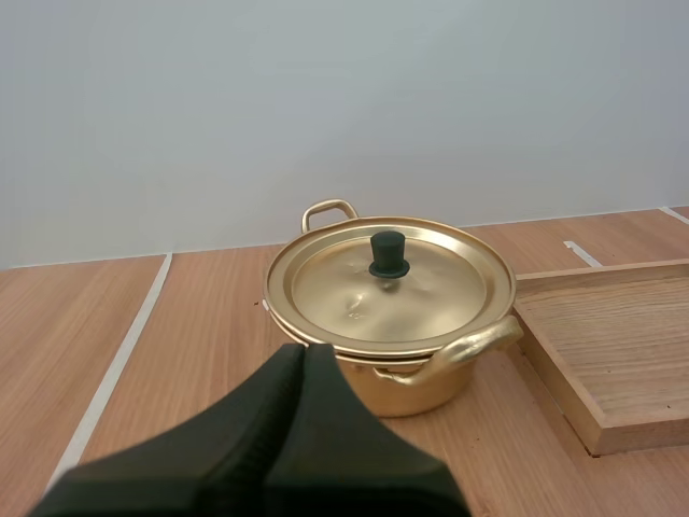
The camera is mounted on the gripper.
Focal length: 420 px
The surface at (62,404) and the surface at (610,254) sit about 51.5 centimetres from each other.
The scene depth at the surface at (73,203) is 44.4 centimetres.
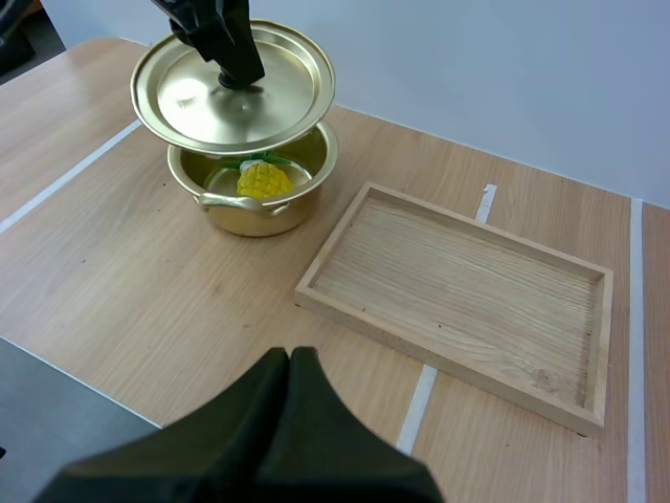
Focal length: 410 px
The surface at (449,472) and the surface at (183,36) sit about 36.2 centimetres from each other.
The scene depth at the surface at (557,151) is 48.3 centimetres.
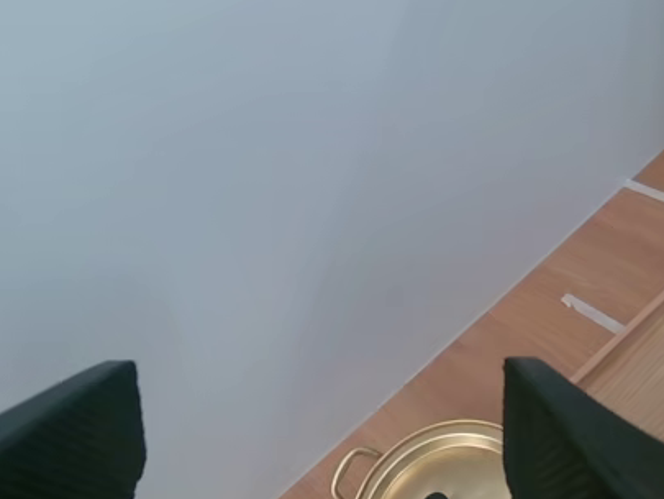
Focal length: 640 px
The surface at (651,422) and the surface at (113,394) sit about 49.7 centimetres from each other.
The scene depth at the surface at (302,207) is 54.4 centimetres.
